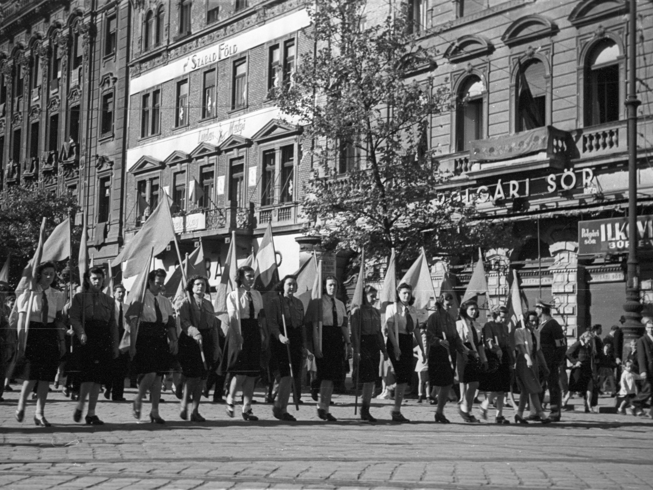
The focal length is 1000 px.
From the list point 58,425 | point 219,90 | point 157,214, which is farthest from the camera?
point 219,90

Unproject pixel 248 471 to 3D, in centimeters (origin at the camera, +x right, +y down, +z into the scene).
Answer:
(-62, 179, 790)

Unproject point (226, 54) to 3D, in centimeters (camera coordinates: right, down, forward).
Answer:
(-367, -701, 3675)

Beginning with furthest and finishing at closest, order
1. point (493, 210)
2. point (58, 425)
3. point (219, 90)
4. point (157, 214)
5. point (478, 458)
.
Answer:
point (219, 90) > point (493, 210) > point (157, 214) > point (58, 425) > point (478, 458)

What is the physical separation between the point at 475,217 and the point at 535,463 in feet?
51.4

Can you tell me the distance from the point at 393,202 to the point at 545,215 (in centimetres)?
404

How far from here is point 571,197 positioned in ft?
77.7

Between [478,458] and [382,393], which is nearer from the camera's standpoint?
[478,458]

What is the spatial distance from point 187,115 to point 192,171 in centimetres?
227

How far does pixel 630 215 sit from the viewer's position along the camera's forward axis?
18.3m

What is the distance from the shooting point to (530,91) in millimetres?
25108

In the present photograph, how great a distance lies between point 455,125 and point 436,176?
225 centimetres

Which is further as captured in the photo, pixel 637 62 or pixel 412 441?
pixel 637 62

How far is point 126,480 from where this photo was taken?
731 centimetres

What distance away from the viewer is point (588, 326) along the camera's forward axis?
2335 centimetres

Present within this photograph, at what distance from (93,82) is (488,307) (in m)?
28.8

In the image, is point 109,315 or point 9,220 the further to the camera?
point 9,220

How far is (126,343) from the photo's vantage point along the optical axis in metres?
12.1

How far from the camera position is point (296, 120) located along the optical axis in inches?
1288

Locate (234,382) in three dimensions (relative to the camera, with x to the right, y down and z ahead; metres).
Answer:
(-1.17, 1.75, 12.71)

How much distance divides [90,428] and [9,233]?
88.6 ft

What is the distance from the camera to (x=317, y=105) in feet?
74.7

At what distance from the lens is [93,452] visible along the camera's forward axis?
899 centimetres
